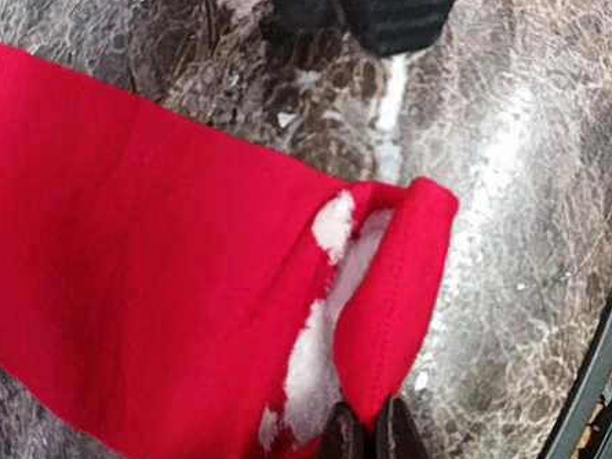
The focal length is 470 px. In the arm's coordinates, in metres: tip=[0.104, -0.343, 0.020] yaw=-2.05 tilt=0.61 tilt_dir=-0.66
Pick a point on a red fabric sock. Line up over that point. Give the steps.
Red fabric sock: at (139, 259)
Spot straight below the gripper: (361, 397)
Error right in the image ≈ -0.050 m
Error up in the image ≈ 0.033 m
Image right, in the arm's axes = (cos(yaw), sin(yaw)) = (cos(-2.05), sin(-2.05)) = (-0.461, -0.887)
Image up, in the arm's axes = (-sin(yaw), cos(yaw)) = (0.887, -0.461)
Move = error right × image right + error up × image up = -0.050 × (-0.461, -0.887) + 0.033 × (0.887, -0.461) = (0.052, 0.029) m
Target = tip + move = (0.104, -0.343) + (0.052, 0.029) = (0.156, -0.314) m
Length of the move = √(0.052² + 0.029²) = 0.060 m
Lined up before the move (within 0.02 m)? 0.060 ≥ 0.02, so no
